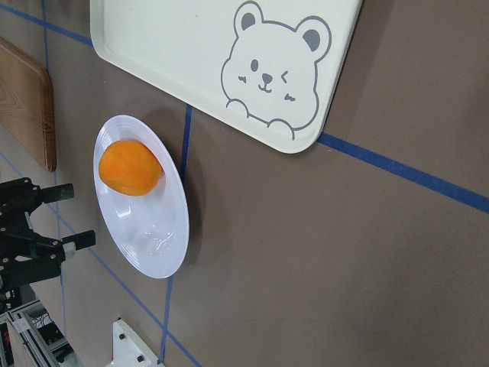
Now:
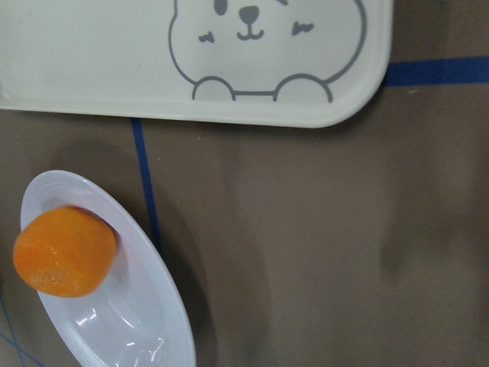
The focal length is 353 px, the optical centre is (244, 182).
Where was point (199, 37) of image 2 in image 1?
[239, 77]
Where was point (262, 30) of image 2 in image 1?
[271, 90]
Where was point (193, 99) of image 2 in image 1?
[226, 107]
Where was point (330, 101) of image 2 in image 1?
[292, 139]
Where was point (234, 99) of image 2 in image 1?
[247, 117]
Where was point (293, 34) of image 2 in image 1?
[285, 98]
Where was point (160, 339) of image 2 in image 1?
[168, 234]
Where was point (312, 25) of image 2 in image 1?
[294, 99]
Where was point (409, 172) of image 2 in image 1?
[319, 187]
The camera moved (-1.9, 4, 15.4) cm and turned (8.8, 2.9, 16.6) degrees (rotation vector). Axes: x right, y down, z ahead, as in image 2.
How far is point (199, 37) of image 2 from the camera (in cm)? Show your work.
Match in image 1: (239, 77)
Lens distortion: small
Without the rotation = (239, 77) rotated by (-8.8, -2.9, -16.6) degrees = (200, 141)
Shift in y = 141 − 37 = 104 px
Pixels from centre = 141 − 182 = -41 px
Depth = (focal length × move down − pixels from centre × move ahead) ÷ shift = (353 × 4 − (-41) × 15.4) ÷ 104 = (1412 − (-631.4)) ÷ 104 = 2043.4 ÷ 104 = 19.6 cm
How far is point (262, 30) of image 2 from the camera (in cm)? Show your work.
Match in image 1: (271, 90)
Lens distortion: small
Without the rotation = (271, 90) rotated by (-8.8, -2.9, -16.6) degrees = (234, 144)
Shift in y = 144 − 30 = 114 px
Pixels from centre = 144 − 182 = -38 px
Depth = (focal length × move down − pixels from centre × move ahead) ÷ shift = (353 × 4 − (-38) × 15.4) ÷ 114 = (1412 − (-585.2)) ÷ 114 = 1997.2 ÷ 114 = 17.5 cm
